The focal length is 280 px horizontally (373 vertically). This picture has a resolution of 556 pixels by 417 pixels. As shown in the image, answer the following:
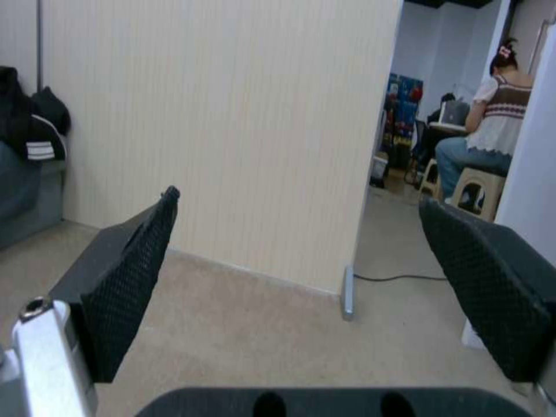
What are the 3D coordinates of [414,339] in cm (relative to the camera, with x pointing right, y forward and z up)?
(48.7, 102.2, -35.0)

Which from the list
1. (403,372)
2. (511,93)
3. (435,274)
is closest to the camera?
(403,372)

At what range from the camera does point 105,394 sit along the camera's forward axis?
0.605 metres

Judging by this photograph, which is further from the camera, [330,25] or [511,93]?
[511,93]

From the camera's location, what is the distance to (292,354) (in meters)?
0.830

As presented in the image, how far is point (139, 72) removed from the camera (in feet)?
3.494

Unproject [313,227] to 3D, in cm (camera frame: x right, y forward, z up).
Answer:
(13.5, 112.9, -5.1)

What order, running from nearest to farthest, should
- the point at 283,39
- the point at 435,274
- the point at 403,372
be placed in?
the point at 403,372, the point at 283,39, the point at 435,274

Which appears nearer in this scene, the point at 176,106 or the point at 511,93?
the point at 176,106

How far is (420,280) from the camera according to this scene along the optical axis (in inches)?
59.52

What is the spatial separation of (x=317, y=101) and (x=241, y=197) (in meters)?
0.400

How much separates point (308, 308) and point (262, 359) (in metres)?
0.309

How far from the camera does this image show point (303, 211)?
112.1cm

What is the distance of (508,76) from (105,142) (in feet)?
9.236

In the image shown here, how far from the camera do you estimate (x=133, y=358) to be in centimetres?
69.9

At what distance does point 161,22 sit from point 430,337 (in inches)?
52.11

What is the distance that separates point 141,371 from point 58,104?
87.3 cm

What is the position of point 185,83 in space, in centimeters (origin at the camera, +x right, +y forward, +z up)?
(-35.1, 106.2, 35.7)

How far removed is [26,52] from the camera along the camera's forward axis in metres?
1.071

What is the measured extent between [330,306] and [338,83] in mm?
626

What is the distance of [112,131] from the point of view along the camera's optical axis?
43.68 inches

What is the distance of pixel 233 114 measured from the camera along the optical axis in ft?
3.520
